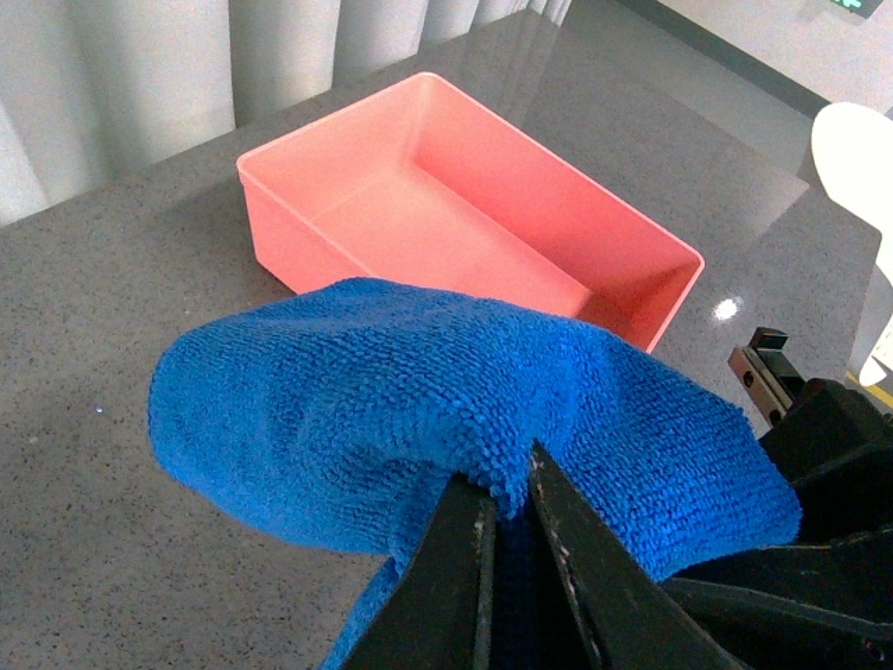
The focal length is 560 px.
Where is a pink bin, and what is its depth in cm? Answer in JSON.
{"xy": [335, 222], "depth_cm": 54.1}
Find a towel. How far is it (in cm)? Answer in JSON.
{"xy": [419, 378], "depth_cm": 9.6}
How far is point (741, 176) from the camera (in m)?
0.834
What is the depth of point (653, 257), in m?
0.514
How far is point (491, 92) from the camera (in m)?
0.782
